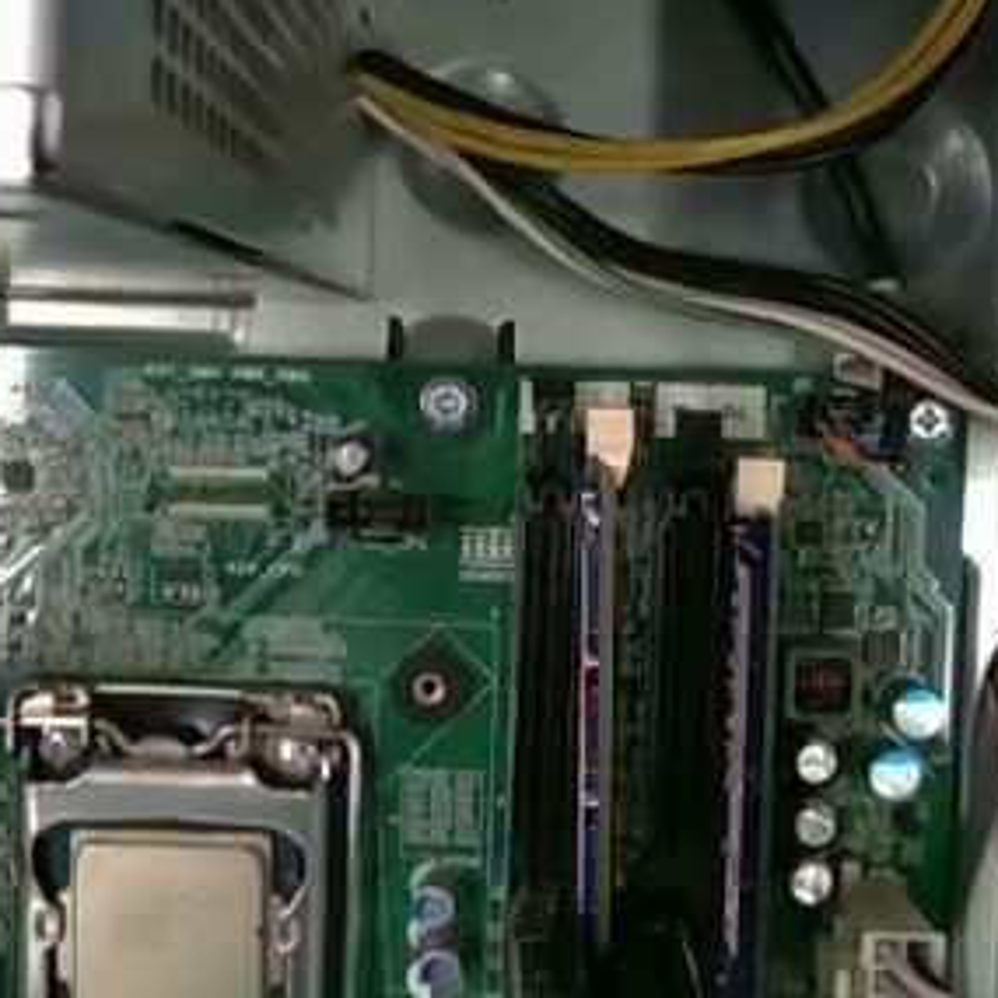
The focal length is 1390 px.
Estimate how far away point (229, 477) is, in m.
0.211
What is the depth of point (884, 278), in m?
0.216
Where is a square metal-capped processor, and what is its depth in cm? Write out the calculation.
Location: (169, 908)
Opposite edges: (64, 938), (271, 938)
Span in pixels = 271 - 64 = 207 px
Physical span ≈ 3.1 cm
Depth = focal length × physical span / span in pixels = 1390 × 3.1 / 207 = 20.8 cm
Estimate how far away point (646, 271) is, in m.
0.207
